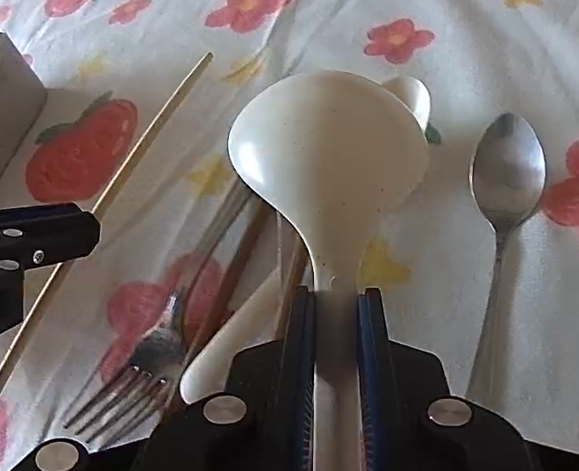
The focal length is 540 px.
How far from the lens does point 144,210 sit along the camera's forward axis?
0.826 ft

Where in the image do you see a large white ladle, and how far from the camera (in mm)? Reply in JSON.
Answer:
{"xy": [329, 142], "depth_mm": 133}

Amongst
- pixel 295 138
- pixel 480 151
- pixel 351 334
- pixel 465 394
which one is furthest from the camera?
pixel 480 151

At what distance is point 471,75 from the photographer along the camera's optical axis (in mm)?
235

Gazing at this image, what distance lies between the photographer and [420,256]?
19.6 centimetres

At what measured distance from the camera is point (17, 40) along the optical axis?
0.410 meters

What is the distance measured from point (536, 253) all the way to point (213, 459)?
0.487 feet

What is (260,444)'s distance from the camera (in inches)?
3.18

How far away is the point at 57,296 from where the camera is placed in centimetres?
23.9

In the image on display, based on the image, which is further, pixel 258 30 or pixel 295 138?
pixel 258 30

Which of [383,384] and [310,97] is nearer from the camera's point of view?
[383,384]

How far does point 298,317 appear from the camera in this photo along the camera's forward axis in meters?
0.112

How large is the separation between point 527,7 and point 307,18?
126mm

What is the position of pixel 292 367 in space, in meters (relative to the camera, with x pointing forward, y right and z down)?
(0.098, 0.000, 0.024)

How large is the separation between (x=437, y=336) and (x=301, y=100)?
3.66 inches

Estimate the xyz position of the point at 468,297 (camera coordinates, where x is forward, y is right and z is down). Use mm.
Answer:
(182, 62, 23)

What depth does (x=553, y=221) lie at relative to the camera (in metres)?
0.185

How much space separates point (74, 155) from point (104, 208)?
5.7cm
